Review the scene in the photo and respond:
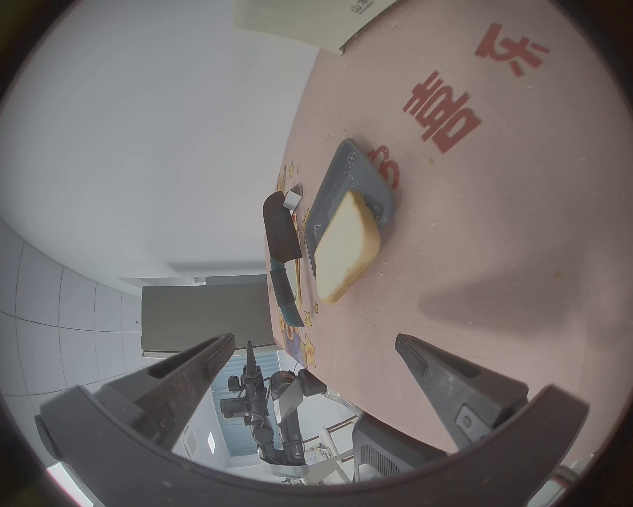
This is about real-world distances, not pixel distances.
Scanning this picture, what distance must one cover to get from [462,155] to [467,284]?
0.074 m

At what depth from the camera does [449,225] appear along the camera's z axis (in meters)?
0.085

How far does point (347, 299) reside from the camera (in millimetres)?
186

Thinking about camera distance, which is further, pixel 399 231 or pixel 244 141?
pixel 244 141

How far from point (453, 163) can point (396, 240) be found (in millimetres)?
67

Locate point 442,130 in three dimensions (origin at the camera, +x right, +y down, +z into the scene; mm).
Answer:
(80, -77, 79)

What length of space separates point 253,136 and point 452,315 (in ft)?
1.824

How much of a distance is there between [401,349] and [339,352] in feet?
0.457

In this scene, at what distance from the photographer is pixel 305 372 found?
16.87 inches

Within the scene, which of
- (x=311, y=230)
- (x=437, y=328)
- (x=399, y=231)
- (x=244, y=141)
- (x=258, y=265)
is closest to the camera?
(x=437, y=328)

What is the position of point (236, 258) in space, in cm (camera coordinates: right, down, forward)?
(-60.5, 5.1, 122.9)

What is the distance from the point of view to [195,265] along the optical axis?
1219 mm

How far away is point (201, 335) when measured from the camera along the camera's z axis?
3.076ft

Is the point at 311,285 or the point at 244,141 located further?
the point at 244,141

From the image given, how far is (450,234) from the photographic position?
84mm

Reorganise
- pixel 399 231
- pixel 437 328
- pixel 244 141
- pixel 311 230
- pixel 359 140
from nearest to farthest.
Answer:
pixel 437 328
pixel 399 231
pixel 359 140
pixel 311 230
pixel 244 141

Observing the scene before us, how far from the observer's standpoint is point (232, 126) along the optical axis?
1.207ft

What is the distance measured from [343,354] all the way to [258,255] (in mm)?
1163

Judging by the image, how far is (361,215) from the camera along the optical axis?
128 mm

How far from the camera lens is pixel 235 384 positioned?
0.357 meters

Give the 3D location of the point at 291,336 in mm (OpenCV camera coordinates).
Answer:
(-68, 229, 433)

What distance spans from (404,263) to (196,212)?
0.833 meters

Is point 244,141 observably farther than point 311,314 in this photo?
Yes
